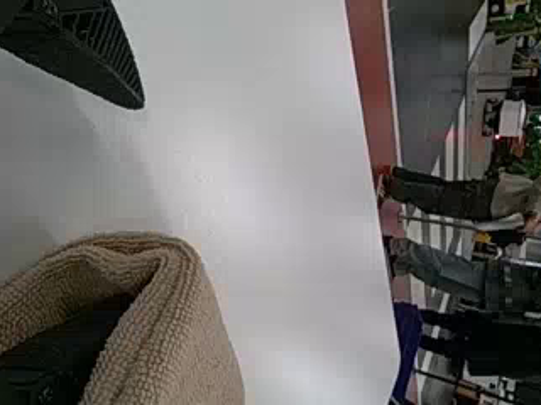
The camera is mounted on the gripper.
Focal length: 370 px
Input: Depth reading at pixel <389, 53> (centimeters)? Number only.
Output: 281.0
Input: How far away does pixel <259, 95> sit from the point where this was shot (centimeters)? Number only.
Output: 28.4
Input: What is the distance between the camera and pixel <232, 178> (centimeters)? Number only.
Output: 27.2
Input: Which is nearest the camera out of pixel <484, 21> and pixel <393, 355>?
Output: pixel <393, 355>
Input: So how far away from us is pixel <131, 34> in this picture (centimeters)? Number only.
Output: 19.5
Input: For this image, determine the depth of pixel <379, 100>. (Unit: centimeters) Number only.
Output: 279.6
